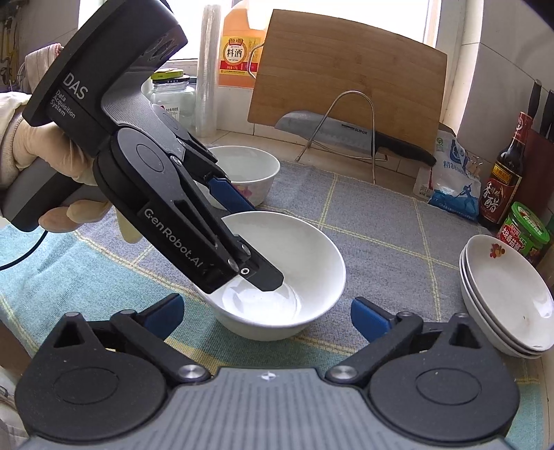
[request] From the camera, how far is the spot at pixel (368, 175)?
A: 714 mm B: 450 mm
[reply] B
[request] How much distance lies between the spot at pixel (286, 87) and the spot at pixel (315, 252), point to point?
A: 244 mm B: 361 mm
[reply] B
[request] Need the closer of the spot at pixel (94, 163) and the spot at pixel (389, 308) to the camera.
A: the spot at pixel (94, 163) B: the spot at pixel (389, 308)
[reply] A
[request] distance from camera to the spot at pixel (286, 87)?
A: 3716 mm B: 856 mm C: 1784 mm D: 411 mm
[reply] D
[request] Taking depth into account, what's the distance between the spot at pixel (143, 294) and the spot at pixel (94, 163)?
A: 144 mm B: 75 mm
[reply] A
[request] Range to the spot at pixel (201, 215)?
A: 66 mm B: 129 mm
[reply] B
[request] The spot at pixel (315, 252) — depth?
A: 190 mm B: 94 mm C: 23 mm D: 47 mm
[reply] A
[request] Checking: how far is the spot at pixel (143, 294) from my camera right now?
A: 119 mm B: 204 mm
[reply] B
